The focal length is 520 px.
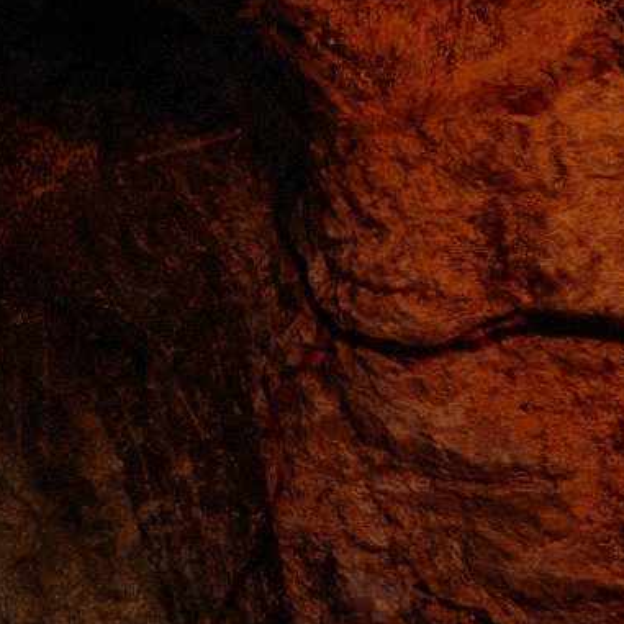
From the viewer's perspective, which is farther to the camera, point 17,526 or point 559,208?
point 17,526

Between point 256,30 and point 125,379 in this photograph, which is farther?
point 125,379

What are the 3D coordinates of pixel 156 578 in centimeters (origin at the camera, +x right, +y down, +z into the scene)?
(-65, 109, 215)

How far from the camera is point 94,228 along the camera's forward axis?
2.12 m

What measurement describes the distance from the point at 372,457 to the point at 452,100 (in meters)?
1.04

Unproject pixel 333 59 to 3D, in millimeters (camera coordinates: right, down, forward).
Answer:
(52, -660, 1353)

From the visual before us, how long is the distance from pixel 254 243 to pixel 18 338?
1.14m

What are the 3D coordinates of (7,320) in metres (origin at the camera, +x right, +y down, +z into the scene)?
(-1.30, 0.03, 2.14)

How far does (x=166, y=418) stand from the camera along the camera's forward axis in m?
2.15

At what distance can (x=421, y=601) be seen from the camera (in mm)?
1531

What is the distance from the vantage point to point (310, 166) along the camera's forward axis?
1646mm

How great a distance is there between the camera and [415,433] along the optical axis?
1499 mm

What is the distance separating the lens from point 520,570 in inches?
54.5

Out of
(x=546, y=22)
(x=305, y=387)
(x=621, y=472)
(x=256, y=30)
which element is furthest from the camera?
(x=305, y=387)

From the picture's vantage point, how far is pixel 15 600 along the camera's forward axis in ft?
7.44

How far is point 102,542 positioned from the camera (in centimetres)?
224

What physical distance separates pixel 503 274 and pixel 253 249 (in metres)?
0.90

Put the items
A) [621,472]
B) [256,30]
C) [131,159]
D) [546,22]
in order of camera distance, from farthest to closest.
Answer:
1. [131,159]
2. [256,30]
3. [546,22]
4. [621,472]

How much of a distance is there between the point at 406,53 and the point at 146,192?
45.0 inches

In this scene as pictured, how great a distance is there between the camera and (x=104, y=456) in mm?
2258

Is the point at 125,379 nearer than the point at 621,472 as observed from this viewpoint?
No

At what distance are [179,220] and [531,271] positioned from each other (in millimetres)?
1277

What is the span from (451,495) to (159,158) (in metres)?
1.52
